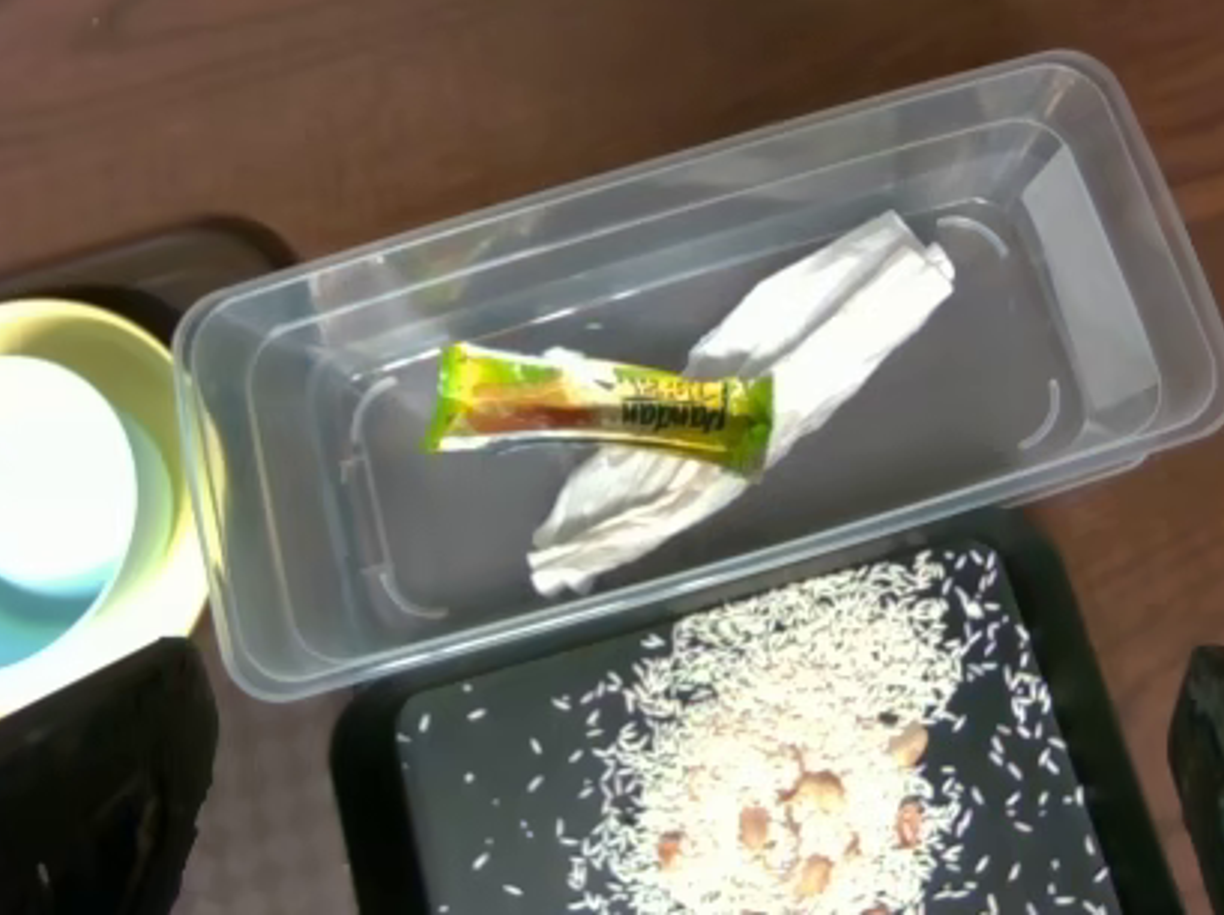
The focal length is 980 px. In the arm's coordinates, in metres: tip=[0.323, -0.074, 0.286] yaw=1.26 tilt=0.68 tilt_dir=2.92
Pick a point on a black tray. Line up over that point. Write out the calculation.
Black tray: at (399, 838)
Spot straight below the gripper: (739, 643)
Gap right in the picture: about -0.130 m
Gap up in the picture: about -0.074 m
Picture right, in the arm's axes = (cos(yaw), sin(yaw)) = (cos(1.26), sin(1.26)) = (0.306, 0.952)
Picture up, in the arm's axes = (-sin(yaw), cos(yaw)) = (-0.952, 0.306)
Move = gap right * picture right + gap up * picture up = -0.130 * (0.306, 0.952) + (-0.074) * (-0.952, 0.306) = (0.031, -0.146) m
New position = tip + move = (0.323, -0.074) + (0.031, -0.146) = (0.354, -0.220) m
Length of the move = sqrt(0.031^2 + (-0.146)^2) = 0.149 m
Lined up before the move (within 0.02 m)? 0.149 >= 0.02, so no
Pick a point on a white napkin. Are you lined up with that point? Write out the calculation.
White napkin: at (824, 318)
Spot straight below the gripper: (739, 643)
Gap right in the picture: about 0.035 m
Gap up in the picture: about 0.123 m
Picture right, in the arm's axes = (cos(yaw), sin(yaw)) = (cos(1.26), sin(1.26)) = (0.306, 0.952)
Picture up, in the arm's axes = (-sin(yaw), cos(yaw)) = (-0.952, 0.306)
Move = gap right * picture right + gap up * picture up = 0.035 * (0.306, 0.952) + 0.123 * (-0.952, 0.306) = (-0.106, 0.071) m
New position = tip + move = (0.323, -0.074) + (-0.106, 0.071) = (0.217, -0.003) m
Length of the move = sqrt((-0.106)^2 + 0.071^2) = 0.128 m
Lined up (within 0.02 m)? 0.128 >= 0.02, so no
